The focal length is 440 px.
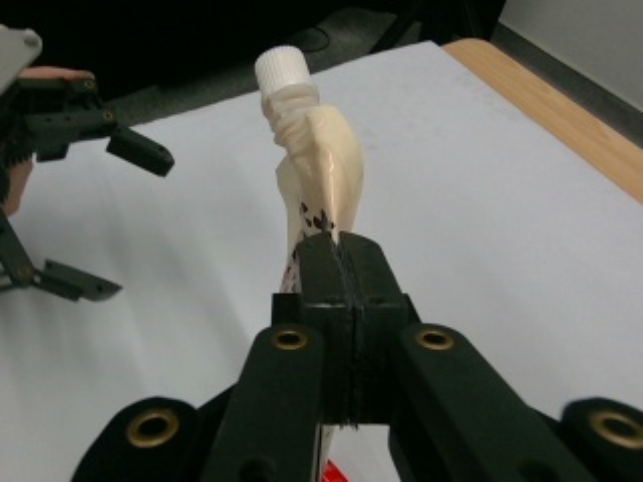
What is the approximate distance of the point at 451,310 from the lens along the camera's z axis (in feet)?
1.018

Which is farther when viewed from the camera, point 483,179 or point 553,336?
point 483,179

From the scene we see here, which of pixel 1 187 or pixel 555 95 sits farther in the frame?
pixel 555 95

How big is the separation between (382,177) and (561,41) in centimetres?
139.3

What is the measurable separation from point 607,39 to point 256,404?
1625 mm

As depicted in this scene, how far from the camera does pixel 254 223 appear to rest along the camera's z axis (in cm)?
35.0

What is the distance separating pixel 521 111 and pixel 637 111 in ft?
3.836

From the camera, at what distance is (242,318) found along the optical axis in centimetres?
30.1

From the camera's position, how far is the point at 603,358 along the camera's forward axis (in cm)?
29.2

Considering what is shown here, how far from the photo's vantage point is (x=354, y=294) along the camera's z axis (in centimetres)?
8.2

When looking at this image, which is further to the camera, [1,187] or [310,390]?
[1,187]

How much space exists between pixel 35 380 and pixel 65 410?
3.2 centimetres

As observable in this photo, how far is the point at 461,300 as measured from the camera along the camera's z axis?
12.39 inches

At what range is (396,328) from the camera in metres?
0.077

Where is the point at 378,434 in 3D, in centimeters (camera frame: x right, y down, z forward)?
(3.3, 11.5, 26.0)

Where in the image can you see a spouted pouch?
[320, 167]

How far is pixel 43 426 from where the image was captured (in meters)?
0.253

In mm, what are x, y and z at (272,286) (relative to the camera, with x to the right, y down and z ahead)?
(-36, 33, 317)
